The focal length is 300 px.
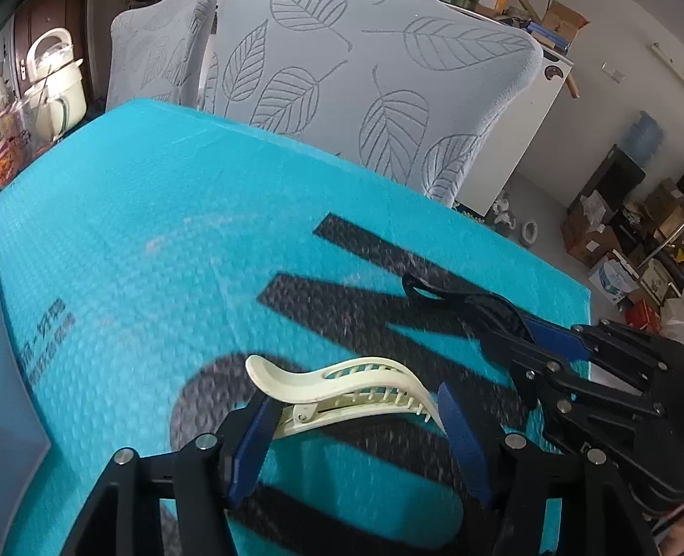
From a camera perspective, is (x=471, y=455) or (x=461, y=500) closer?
(x=471, y=455)

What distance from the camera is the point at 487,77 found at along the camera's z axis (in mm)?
247

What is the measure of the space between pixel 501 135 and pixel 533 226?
66.8 cm

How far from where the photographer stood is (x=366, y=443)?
0.398 ft

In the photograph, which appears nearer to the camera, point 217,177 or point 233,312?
point 233,312

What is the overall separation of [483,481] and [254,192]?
0.704 ft

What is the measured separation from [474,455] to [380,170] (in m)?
0.330

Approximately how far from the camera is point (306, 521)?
96 millimetres

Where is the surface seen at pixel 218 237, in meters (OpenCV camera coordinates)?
(-0.079, -0.027, 0.179)

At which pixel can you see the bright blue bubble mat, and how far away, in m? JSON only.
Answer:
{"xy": [130, 247], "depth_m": 0.164}

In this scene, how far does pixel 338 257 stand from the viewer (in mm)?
185

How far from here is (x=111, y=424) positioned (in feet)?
0.332

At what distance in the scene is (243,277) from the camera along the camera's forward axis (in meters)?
0.165

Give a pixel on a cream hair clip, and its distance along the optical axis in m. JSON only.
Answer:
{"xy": [349, 388], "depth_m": 0.104}

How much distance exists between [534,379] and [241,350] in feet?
0.482

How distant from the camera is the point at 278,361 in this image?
0.140 m

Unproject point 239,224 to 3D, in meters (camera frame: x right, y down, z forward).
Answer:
(-0.068, -0.036, 0.189)

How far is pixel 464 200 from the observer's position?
139.6cm
